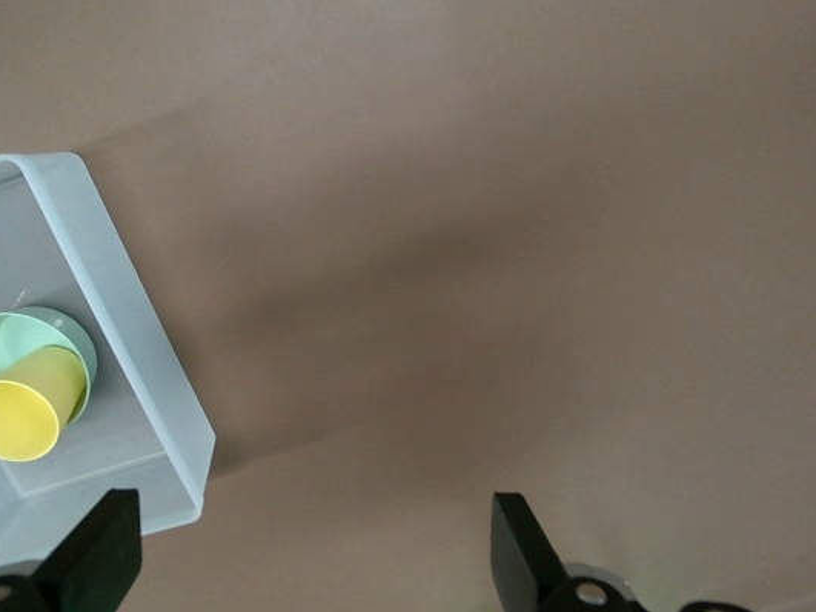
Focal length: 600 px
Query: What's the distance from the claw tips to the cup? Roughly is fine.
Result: 41 cm
